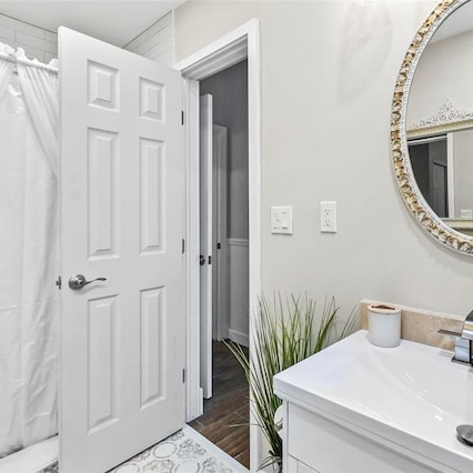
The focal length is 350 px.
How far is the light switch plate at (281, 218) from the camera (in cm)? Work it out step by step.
Opposite edges: (282, 205), (282, 234)
True span ≈ 12.5 cm
Span in pixels = 234 - 205 = 29 px
Depth = focal length * true span / span in pixels = 350 * 12.5 / 29 = 150.9 cm
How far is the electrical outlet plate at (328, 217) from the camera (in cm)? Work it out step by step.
Opposite edges: (328, 201), (328, 233)
True span ≈ 12.3 cm
Span in pixels = 233 - 201 = 32 px
Depth = focal length * true span / span in pixels = 350 * 12.3 / 32 = 134.5 cm
